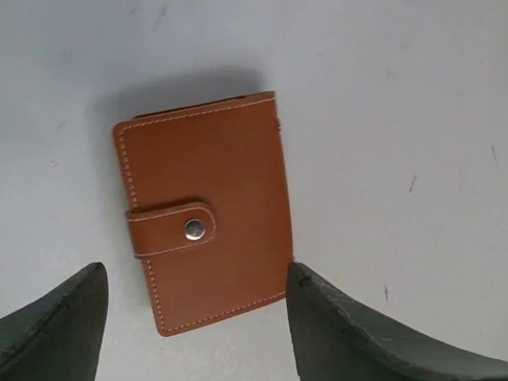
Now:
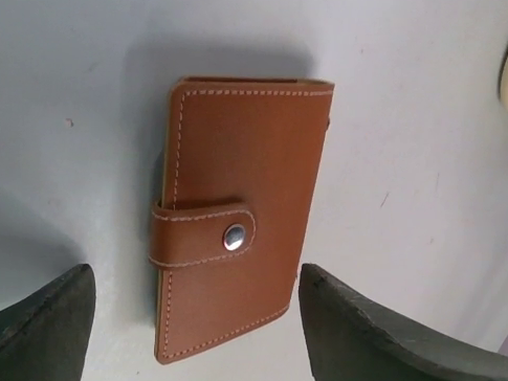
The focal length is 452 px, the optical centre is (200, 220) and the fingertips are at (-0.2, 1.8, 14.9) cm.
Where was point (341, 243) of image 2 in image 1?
[365, 230]
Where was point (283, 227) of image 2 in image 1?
[253, 218]
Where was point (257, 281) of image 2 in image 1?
[241, 265]
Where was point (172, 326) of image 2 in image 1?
[163, 304]
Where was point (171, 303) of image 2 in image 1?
[156, 285]
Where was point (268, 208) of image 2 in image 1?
[228, 203]
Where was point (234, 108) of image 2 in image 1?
[171, 131]
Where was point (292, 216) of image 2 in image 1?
[262, 207]
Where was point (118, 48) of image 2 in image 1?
[78, 107]
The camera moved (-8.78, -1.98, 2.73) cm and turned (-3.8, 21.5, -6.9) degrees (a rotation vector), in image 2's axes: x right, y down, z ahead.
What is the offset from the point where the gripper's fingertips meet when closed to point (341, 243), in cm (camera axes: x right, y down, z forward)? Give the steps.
In image 1: (365, 230)
Lens distortion: small
Without the rotation = (365, 230) rotated by (3.8, -21.5, 6.9) degrees = (188, 209)
Disparity in x = 188 - 341 = -153 px
Pixels from centre = 188 - 200 = -12 px
Depth = (focal length * move right - pixels from centre * move ahead) / disparity = (452 * (-8.78) - (-12) * 2.73) / (-153) = (-3968.56 - (-32.76)) / (-153) = -3935.8 / (-153) = 25.7 cm
Right of the camera = (x - centre x) * depth / focal length = (341 - 200) * 25.7 / 452 = 8.0 cm
Down from the camera = (y - centre y) * depth / focal length = (243 - 220) * 25.7 / 452 = 1.3 cm
Offset = (right, down, depth) - fingertips = (8.0, 1.3, 25.7) - (-0.2, 1.8, 14.9) = (8.2, -0.5, 10.8) cm
Between the fingers? no
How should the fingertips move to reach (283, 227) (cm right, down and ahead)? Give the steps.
In image 1: (253, 218)
Lens distortion: small
Without the rotation = (253, 218) rotated by (3.8, -21.5, 6.9) degrees = (82, 183)
Disparity in x = 82 - 283 = -201 px
Pixels from centre = 82 - 200 = -118 px
Depth = (focal length * move right - pixels from centre * move ahead) / disparity = (452 * (-8.78) - (-118) * 2.73) / (-201) = (-3968.56 - (-322.14)) / (-201) = -3646.42 / (-201) = 18.1 cm
Right of the camera = (x - centre x) * depth / focal length = (283 - 200) * 18.1 / 452 = 3.3 cm
Down from the camera = (y - centre y) * depth / focal length = (227 - 220) * 18.1 / 452 = 0.3 cm
Offset = (right, down, depth) - fingertips = (3.3, 0.3, 18.1) - (-0.2, 1.8, 14.9) = (3.5, -1.5, 3.2) cm
Between the fingers? no
